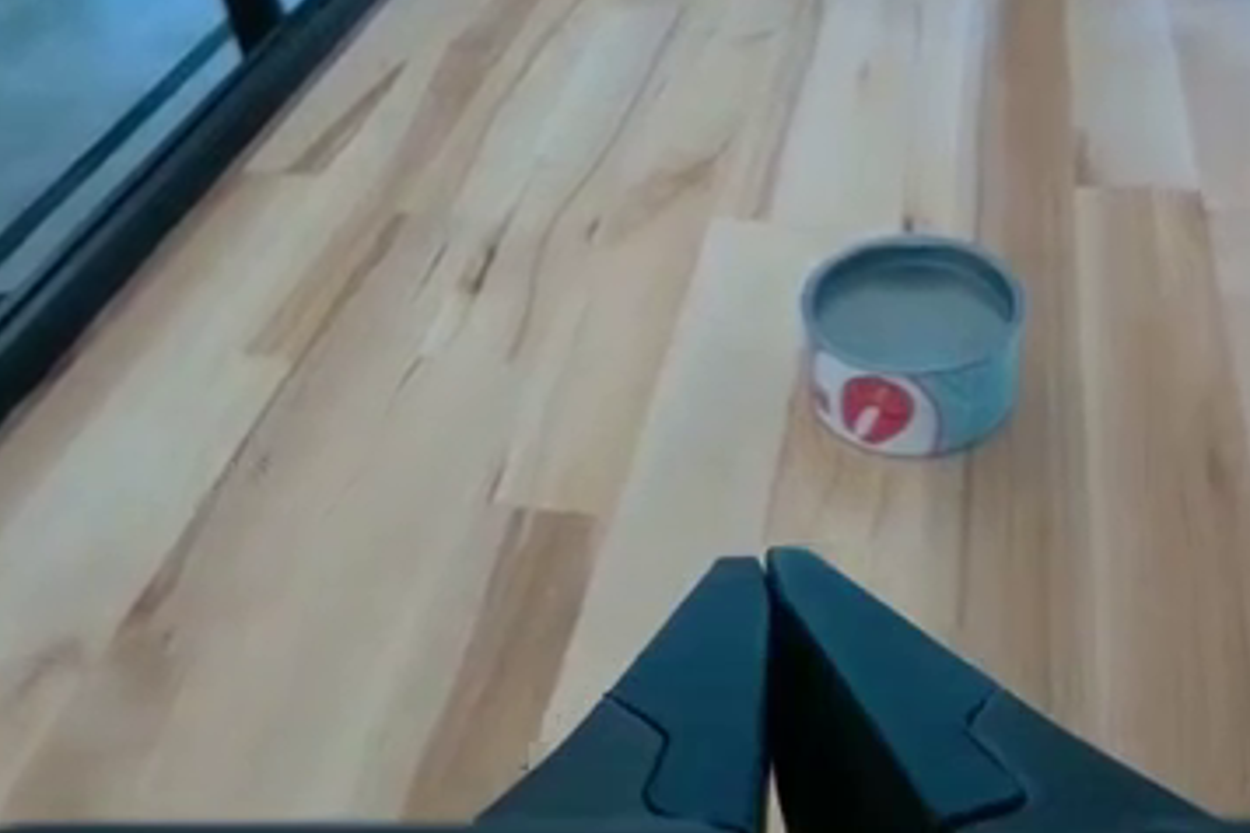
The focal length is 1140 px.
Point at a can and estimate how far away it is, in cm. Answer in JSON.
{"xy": [915, 299], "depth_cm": 34.4}
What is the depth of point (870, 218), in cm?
42.1
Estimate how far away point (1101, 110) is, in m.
0.454
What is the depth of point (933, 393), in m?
0.318
